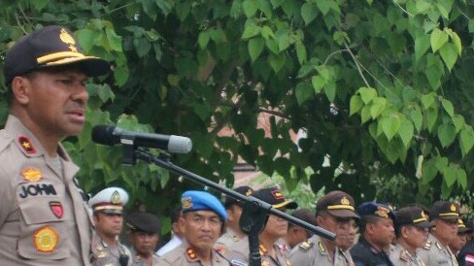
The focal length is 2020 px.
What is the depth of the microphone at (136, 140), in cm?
706.0
